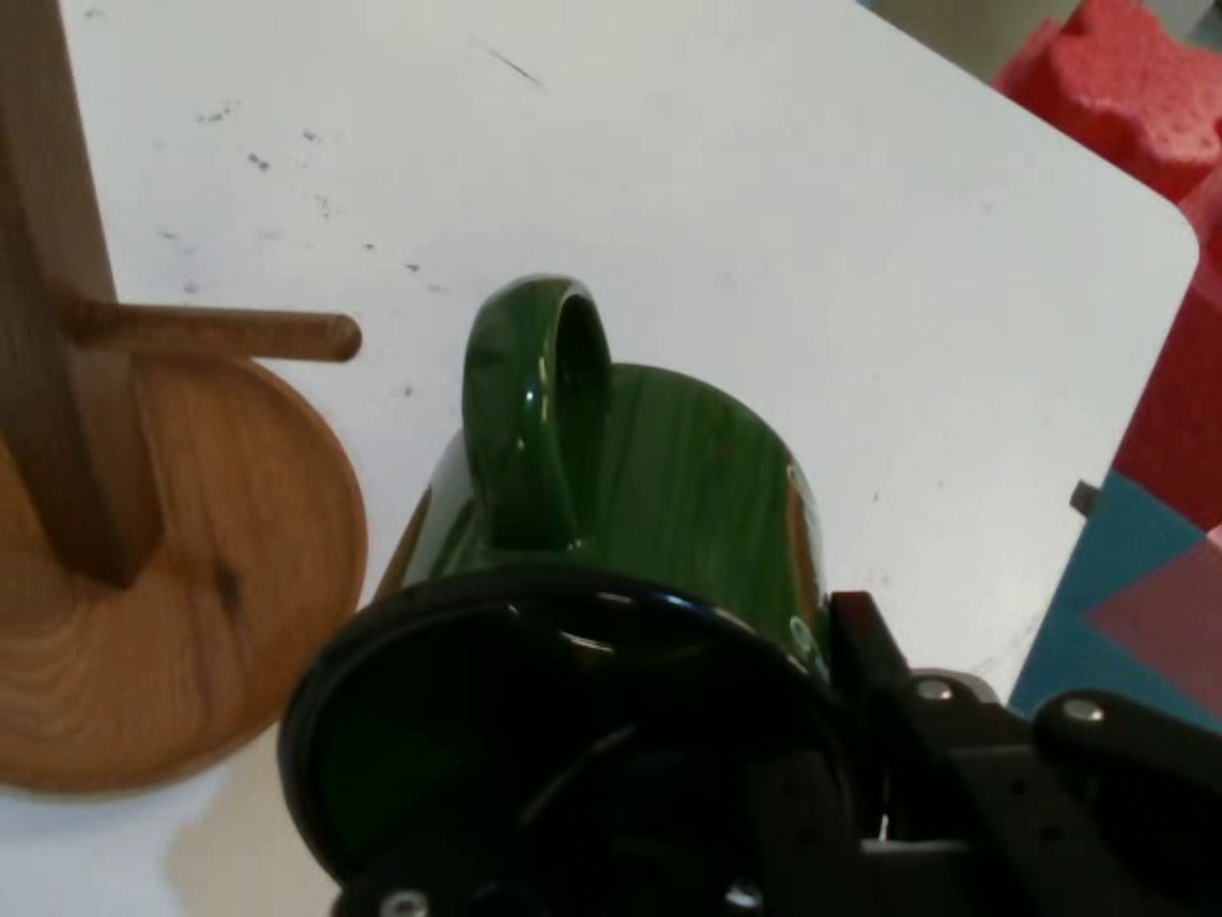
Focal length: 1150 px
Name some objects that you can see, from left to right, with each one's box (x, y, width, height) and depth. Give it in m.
1. wooden mug holder: [0, 0, 367, 791], 0.355 m
2. red foam object: [997, 0, 225, 203], 0.689 m

